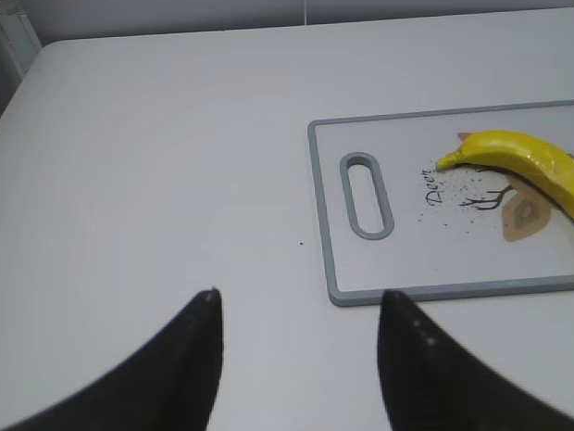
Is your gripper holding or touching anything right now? No, there is nothing between my gripper's fingers.
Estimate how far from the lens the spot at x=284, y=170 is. 18.3 inches from the camera.
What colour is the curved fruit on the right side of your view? The curved fruit is yellow.
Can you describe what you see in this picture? I see a white tabletop with a grey-edged cutting board on its right side, a banana lying partly on the board, and two dark, blurry gripper fingers at the bottom of the view.
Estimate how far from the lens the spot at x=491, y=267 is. Estimated at 14.7 inches.
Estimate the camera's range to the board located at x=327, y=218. About 16.4 inches from the camera.
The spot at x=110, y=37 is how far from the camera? 26.0 inches.
